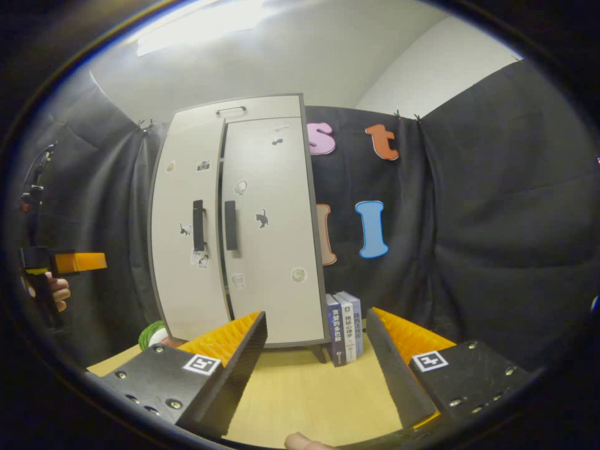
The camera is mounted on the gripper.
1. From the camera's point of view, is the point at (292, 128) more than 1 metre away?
no
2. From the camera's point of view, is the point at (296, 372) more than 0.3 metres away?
yes
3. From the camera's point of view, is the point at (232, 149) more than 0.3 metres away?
yes
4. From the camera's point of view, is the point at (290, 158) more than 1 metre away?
no
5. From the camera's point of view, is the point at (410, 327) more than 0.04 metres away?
yes
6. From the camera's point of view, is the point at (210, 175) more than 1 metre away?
no
